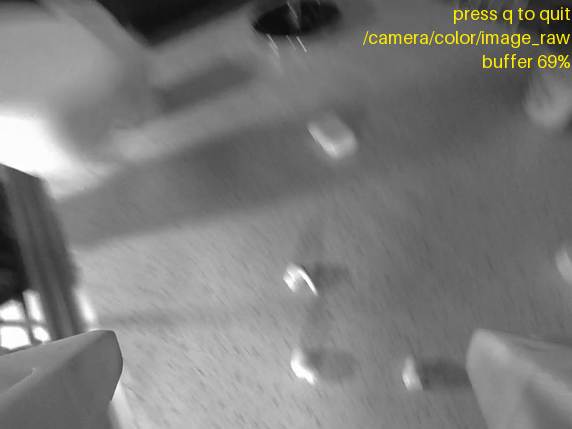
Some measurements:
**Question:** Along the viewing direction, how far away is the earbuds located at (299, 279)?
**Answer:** about 0.339 m

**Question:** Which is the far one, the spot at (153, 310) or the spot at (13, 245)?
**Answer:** the spot at (13, 245)

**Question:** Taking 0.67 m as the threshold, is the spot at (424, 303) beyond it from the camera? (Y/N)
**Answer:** N

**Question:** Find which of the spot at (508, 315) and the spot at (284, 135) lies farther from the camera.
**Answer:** the spot at (284, 135)

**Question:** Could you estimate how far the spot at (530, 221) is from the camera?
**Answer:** about 0.352 m

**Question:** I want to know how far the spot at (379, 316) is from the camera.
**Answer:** about 0.317 m

